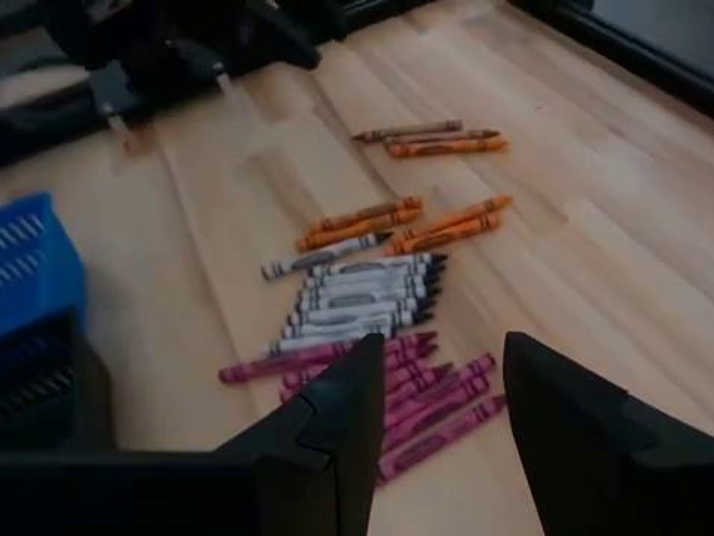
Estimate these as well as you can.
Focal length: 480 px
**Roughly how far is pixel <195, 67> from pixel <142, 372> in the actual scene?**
~317 millimetres.

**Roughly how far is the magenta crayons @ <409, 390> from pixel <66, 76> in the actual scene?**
~532 millimetres.

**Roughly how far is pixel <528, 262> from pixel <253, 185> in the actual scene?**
~223 millimetres.

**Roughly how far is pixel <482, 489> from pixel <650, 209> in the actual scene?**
~217 millimetres.

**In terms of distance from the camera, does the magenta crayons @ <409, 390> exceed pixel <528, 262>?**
No.

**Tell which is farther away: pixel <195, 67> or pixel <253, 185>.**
Pixel <195, 67>.

